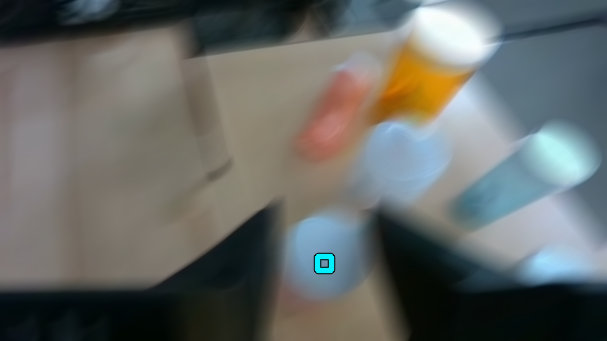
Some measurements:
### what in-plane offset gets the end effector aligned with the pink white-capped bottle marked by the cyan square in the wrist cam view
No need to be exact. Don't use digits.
Four millimetres left, then three millimetres down.

